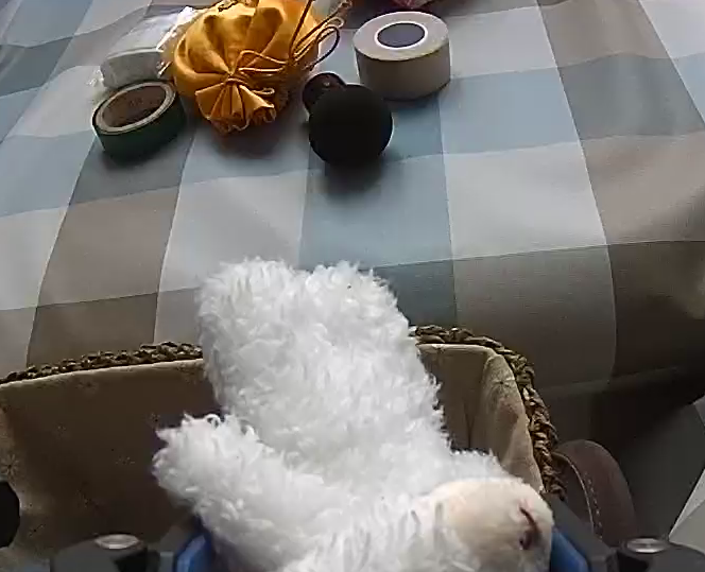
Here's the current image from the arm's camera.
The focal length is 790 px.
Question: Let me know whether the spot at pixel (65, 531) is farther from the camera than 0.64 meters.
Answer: no

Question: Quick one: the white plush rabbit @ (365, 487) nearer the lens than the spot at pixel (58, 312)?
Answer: yes

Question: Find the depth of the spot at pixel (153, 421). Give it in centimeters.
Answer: 32.3

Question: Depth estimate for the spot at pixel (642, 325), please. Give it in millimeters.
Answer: 306

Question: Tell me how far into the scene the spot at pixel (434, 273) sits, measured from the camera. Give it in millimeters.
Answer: 320

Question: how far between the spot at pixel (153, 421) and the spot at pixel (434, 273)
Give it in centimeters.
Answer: 13.2

